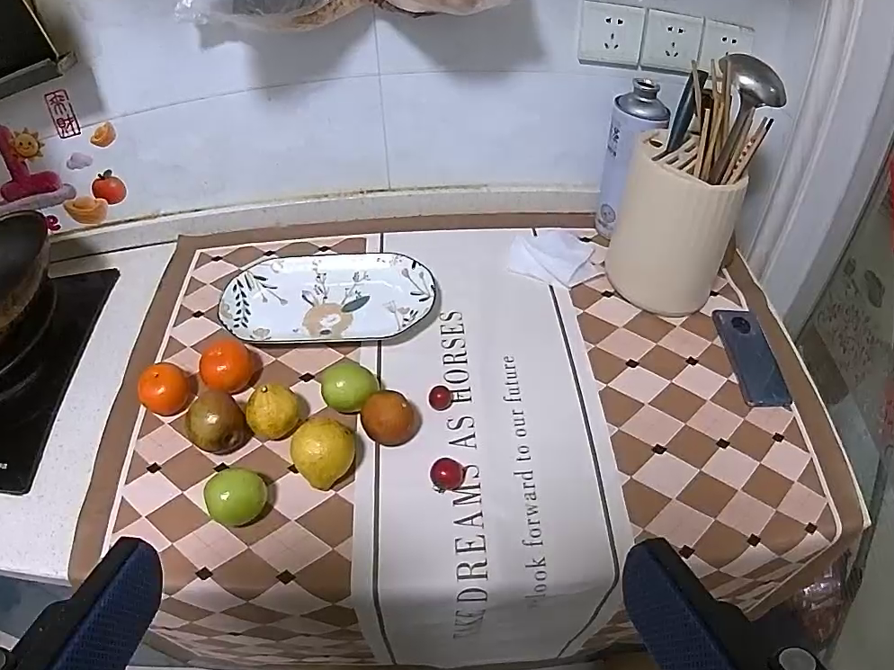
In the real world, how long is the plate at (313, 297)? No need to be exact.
About 28 cm, I think.

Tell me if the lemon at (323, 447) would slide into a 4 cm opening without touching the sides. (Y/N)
N.

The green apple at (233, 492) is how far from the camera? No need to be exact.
51 cm.

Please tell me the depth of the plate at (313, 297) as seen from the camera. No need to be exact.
The plate at (313, 297) sits about 73 cm away.

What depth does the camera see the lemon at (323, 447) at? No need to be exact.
Roughly 53 cm from the viewpoint.

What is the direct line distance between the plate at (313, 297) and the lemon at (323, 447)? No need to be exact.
That's roughly 27 cm.

